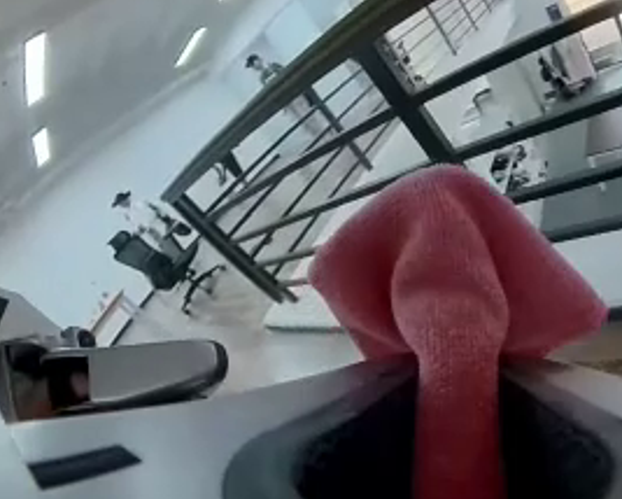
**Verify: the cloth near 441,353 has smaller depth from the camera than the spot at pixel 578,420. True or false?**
False

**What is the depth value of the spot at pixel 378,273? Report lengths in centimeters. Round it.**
About 11 cm

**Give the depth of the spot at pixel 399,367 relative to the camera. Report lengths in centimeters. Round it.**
About 10 cm

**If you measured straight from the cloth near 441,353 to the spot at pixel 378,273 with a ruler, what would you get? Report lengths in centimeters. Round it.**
About 3 cm

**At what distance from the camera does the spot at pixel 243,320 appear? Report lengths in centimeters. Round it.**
About 286 cm

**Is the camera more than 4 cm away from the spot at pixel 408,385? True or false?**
True

